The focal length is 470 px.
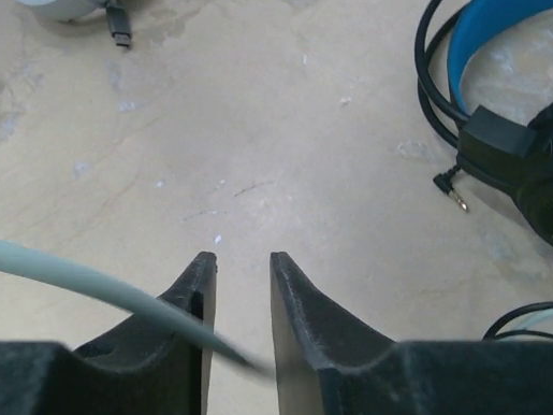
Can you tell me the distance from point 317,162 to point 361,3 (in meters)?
0.137

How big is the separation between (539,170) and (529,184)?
0.035 feet

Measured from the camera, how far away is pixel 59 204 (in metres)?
0.393

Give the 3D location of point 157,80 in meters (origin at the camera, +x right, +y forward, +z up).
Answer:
(-0.105, 0.405, 0.112)

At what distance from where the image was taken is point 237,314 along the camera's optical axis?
1.055ft

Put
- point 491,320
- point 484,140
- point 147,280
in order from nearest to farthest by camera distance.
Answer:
point 484,140 → point 491,320 → point 147,280

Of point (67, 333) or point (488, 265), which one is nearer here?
point (488, 265)

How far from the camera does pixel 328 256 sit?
0.318 metres

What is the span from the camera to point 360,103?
346 millimetres

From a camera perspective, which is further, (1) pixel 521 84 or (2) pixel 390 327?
(1) pixel 521 84

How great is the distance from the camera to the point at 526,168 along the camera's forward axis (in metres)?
0.238

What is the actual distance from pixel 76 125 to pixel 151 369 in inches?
15.93

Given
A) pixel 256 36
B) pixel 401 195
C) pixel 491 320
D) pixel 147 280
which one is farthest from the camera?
pixel 256 36

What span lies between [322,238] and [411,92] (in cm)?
12.2

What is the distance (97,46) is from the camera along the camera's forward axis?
0.437 meters

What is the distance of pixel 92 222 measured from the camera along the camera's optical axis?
0.378 meters

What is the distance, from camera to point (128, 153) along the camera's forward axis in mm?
389

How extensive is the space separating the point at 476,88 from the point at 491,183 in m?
0.087

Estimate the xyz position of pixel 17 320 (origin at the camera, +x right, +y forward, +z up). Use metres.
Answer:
(-0.213, 0.368, -0.093)

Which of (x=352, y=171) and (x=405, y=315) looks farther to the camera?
(x=352, y=171)

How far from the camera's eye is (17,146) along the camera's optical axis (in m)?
0.427

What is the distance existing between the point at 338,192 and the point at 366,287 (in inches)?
2.68

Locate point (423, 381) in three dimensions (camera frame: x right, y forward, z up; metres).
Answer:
(0.011, 0.035, -0.013)
